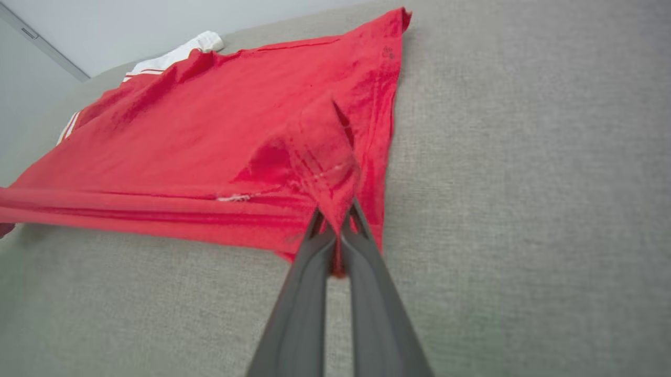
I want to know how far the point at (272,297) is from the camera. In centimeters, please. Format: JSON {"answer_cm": 15.1}
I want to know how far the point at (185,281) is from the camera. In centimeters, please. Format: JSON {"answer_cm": 17.2}
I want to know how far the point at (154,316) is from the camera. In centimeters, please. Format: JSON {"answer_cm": 16.8}
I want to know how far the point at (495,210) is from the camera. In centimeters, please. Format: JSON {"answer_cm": 14.0}
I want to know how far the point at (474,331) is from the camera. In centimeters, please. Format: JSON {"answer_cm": 11.9}
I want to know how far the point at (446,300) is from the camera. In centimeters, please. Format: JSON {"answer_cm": 12.7}
